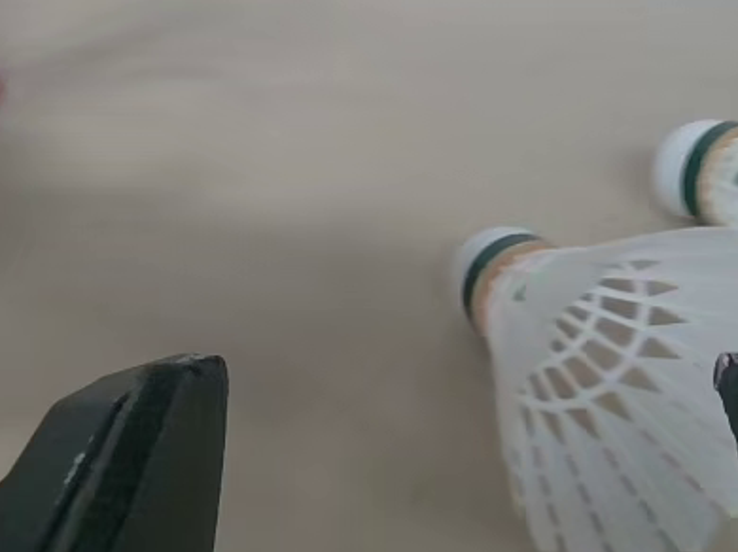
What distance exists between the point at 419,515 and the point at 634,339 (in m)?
0.052

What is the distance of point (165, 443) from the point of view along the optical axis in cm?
7.4

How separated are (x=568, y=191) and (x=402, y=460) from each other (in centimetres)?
9.6

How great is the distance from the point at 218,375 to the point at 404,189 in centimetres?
13.5

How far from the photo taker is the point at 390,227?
209 mm

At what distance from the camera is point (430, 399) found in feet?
0.521

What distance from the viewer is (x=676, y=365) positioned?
13.0cm

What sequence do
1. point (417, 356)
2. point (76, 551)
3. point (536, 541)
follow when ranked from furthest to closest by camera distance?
point (417, 356)
point (536, 541)
point (76, 551)

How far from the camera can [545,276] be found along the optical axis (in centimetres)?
14.5

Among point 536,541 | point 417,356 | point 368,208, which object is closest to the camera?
point 536,541

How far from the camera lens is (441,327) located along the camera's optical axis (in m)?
0.175

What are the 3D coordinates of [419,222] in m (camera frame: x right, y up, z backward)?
(0.014, 0.015, -0.208)

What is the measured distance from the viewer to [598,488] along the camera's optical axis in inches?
4.94

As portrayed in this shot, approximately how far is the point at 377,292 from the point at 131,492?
0.417ft

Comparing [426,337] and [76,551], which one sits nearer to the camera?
[76,551]

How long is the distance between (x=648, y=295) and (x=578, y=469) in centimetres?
3.7

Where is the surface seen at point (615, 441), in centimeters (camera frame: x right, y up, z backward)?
(4.3, -2.9, -12.5)

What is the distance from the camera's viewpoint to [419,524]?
13.6cm

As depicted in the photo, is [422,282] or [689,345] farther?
[422,282]

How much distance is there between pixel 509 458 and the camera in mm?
140

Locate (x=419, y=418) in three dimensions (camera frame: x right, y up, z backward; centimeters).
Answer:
(1.1, -3.0, -15.6)

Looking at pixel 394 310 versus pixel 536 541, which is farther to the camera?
pixel 394 310

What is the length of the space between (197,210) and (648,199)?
13.4 centimetres
